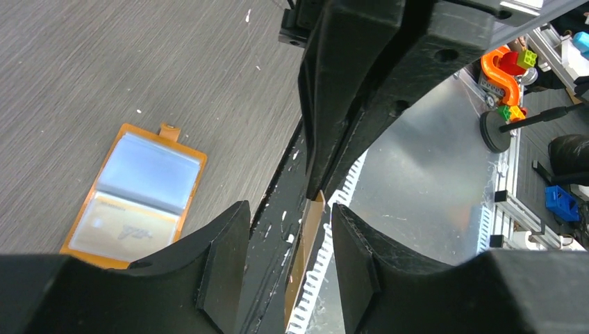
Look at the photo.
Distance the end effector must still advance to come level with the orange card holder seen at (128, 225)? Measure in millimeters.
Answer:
80 mm
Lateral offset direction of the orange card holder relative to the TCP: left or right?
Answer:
left
